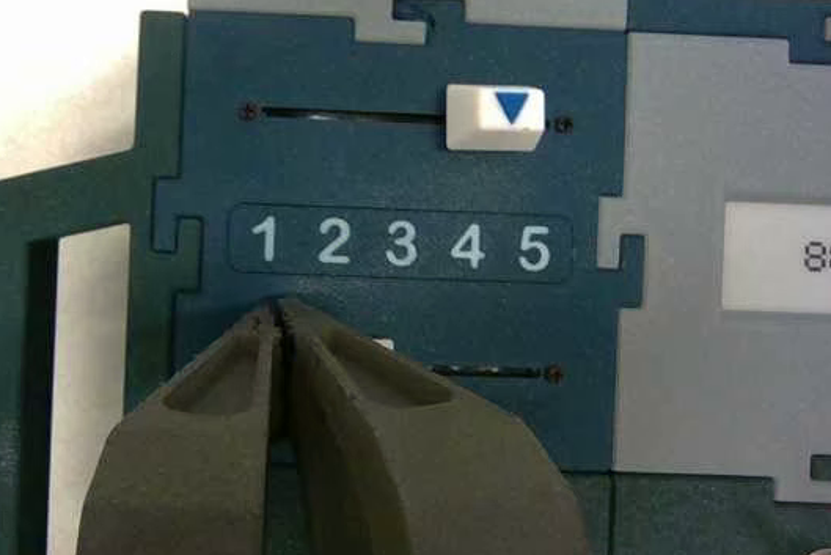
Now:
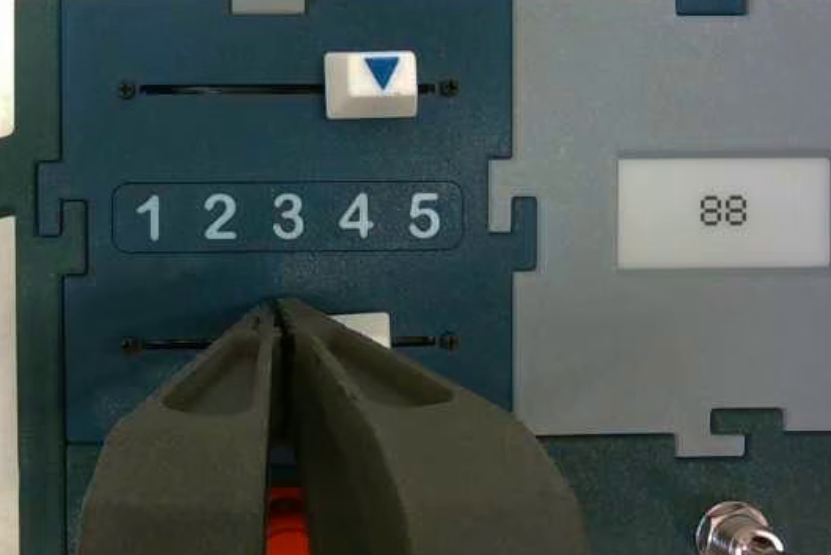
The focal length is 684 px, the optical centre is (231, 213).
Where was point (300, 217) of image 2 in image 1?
[413, 245]
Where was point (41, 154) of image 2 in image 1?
[159, 171]
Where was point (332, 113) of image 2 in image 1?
[451, 145]
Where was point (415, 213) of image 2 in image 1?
[526, 245]
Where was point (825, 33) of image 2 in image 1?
out of view
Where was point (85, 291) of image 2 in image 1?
[197, 308]
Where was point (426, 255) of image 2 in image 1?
[534, 288]
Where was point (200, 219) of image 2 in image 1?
[314, 242]
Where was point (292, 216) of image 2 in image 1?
[406, 243]
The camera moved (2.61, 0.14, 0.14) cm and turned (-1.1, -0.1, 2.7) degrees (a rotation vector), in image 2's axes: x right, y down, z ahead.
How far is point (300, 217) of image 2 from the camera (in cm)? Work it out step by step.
Same point in image 1: (413, 245)
Lens distortion: small
Without the rotation = (413, 245) rotated by (1.1, 0.1, -2.7) degrees = (415, 223)
Parallax in x = 415 - 300 = 115 px
Pixels from centre = 415 - 231 = 184 px
Depth = (focal length * move right - pixels from centre * move ahead) / parallax = (684 * 2.61 - 184 * 0.14) / 115 = (1785.24 - 25.76) / 115 = 1759.48 / 115 = 15.3 cm
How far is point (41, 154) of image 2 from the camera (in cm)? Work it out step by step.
Same point in image 1: (159, 171)
Lens distortion: small
Without the rotation = (159, 171) rotated by (1.1, 0.1, -2.7) degrees = (158, 161)
Parallax in x = 158 - 41 = 117 px
Pixels from centre = 158 - 231 = -73 px
Depth = (focal length * move right - pixels from centre * move ahead) / parallax = (684 * 2.61 - (-73) * 0.14) / 117 = (1785.24 - (-10.22)) / 117 = 1795.46 / 117 = 15.3 cm
